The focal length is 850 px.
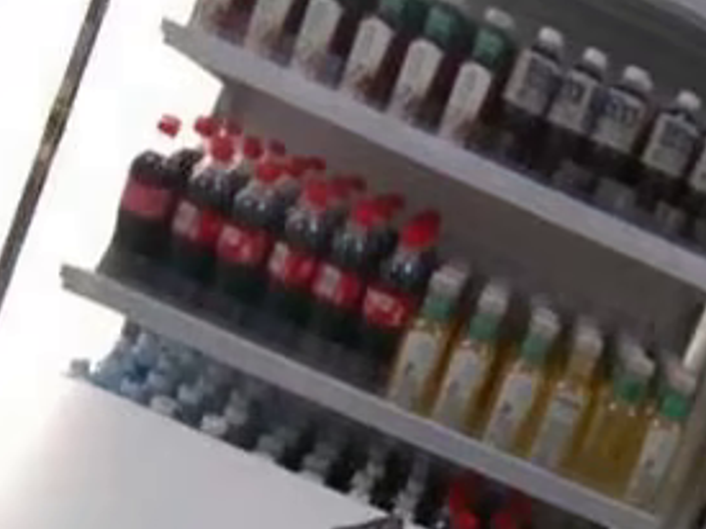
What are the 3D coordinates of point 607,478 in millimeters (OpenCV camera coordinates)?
(354, 300, 1130)

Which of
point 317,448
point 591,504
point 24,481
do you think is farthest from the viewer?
point 317,448

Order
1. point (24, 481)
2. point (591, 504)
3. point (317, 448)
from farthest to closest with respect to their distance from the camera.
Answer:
1. point (317, 448)
2. point (591, 504)
3. point (24, 481)

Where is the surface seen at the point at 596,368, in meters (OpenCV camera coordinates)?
(0.346, 0.147, 1.163)

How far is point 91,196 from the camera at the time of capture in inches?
69.96

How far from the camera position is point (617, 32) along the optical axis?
1.37m

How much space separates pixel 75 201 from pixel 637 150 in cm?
111.3

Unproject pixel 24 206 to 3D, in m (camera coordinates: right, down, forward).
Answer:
(-0.395, -0.068, 1.159)

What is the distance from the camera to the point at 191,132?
127.8 cm

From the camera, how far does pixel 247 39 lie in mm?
1232

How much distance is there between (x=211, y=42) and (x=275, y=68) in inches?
3.63

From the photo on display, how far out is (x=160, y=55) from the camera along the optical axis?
5.743 feet

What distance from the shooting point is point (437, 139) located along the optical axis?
46.20 inches

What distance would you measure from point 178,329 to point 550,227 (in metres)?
0.62

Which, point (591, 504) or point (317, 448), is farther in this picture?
point (317, 448)

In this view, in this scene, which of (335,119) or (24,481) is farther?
(335,119)

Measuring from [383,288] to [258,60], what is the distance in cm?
34.3

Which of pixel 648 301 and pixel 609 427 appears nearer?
pixel 609 427

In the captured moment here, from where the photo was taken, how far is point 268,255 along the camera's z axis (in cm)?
120.8

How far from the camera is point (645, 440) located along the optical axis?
1.11m

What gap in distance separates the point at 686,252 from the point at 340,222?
47.9 cm

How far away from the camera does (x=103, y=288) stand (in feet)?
4.04

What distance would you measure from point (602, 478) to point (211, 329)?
0.57 m
